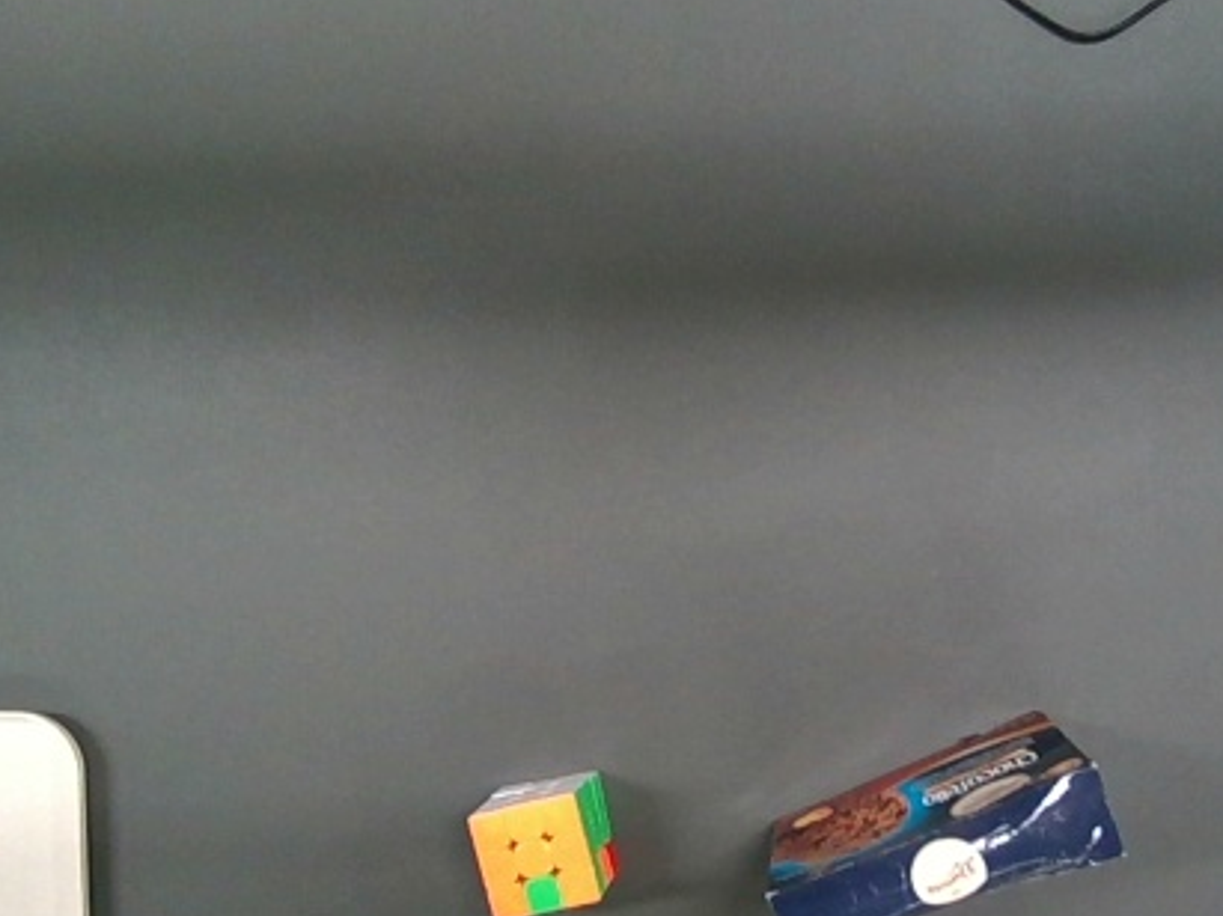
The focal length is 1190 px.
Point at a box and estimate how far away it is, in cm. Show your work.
Pixel: (1007, 807)
Opposite edges: (772, 902), (1099, 775)
Size in the image = √((1099 - 772)² + (902 - 775)²) = 351 px
Physical size ≈ 15.5 cm
Depth = focal length × physical size / size in the image = 1190 × 15.5 / 351 = 52.5 cm
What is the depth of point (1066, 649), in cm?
62.7
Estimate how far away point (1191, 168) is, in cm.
61.4
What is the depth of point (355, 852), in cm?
64.2
